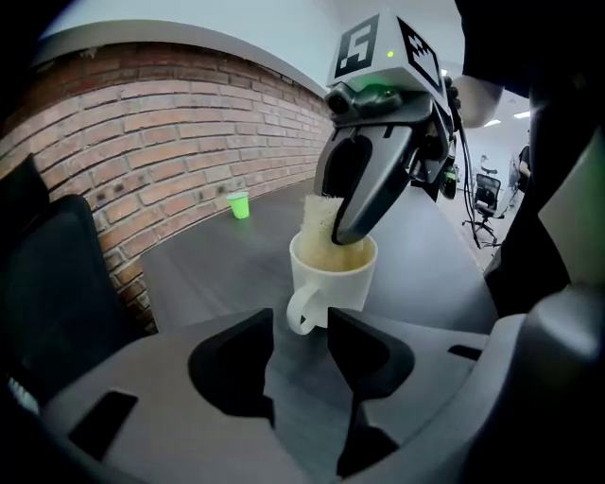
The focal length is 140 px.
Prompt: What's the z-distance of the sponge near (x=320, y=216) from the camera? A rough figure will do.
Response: ~117 mm

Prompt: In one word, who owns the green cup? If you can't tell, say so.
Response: Unknown

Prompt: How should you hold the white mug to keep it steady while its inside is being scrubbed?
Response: Grip it firmly by the handle.

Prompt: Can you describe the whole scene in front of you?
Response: A robotic gripper with black-and-white markers on top is holding a pale, sponge-like item in a white mug on a dark table. A small green cup stands farther back near a brick wall. An office chair is visible in the background on the right, and another gripper's dark fingers are in the foreground.

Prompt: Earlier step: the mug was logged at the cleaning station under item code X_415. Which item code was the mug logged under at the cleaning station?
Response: Item code X_415

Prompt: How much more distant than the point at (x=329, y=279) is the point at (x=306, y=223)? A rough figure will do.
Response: ~21 mm

